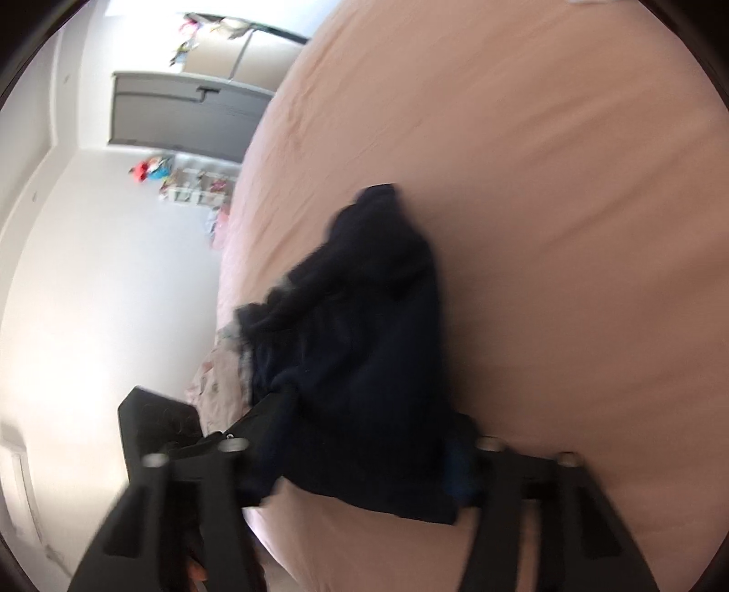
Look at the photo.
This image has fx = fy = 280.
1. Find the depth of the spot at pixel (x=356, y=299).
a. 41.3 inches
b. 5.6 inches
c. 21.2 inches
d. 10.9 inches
b
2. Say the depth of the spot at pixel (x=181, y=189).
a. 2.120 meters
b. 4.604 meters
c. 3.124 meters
a
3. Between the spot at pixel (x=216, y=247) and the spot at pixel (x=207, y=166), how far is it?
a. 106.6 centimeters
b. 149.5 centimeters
a
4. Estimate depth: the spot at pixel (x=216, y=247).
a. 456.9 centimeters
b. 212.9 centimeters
b
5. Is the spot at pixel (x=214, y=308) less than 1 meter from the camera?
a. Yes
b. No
b
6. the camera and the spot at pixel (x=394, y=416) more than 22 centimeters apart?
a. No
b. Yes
a
